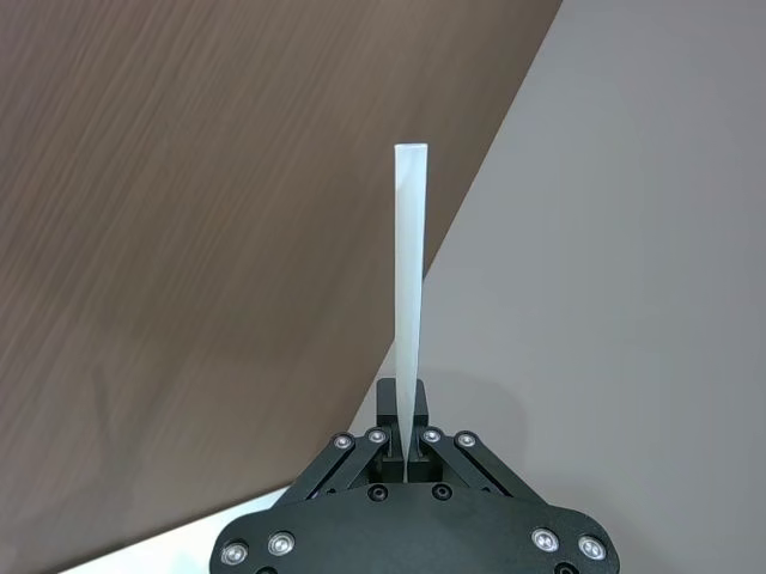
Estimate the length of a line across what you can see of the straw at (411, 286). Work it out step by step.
Physical span: about 9.3 cm
Endpoints: (411, 144), (411, 432)
Apparent span = 432 - 144 = 288 px
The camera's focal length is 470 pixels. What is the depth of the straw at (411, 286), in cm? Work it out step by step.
Depth = focal length * physical span / apparent span = 470 * 9.3 / 288 = 15.2 cm
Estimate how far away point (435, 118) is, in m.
0.528
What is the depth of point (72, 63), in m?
0.217
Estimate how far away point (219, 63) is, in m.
0.281
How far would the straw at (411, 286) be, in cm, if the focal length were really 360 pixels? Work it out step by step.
Depth = focal length * physical span / apparent span = 360 * 9.3 / 288 = 11.6 cm
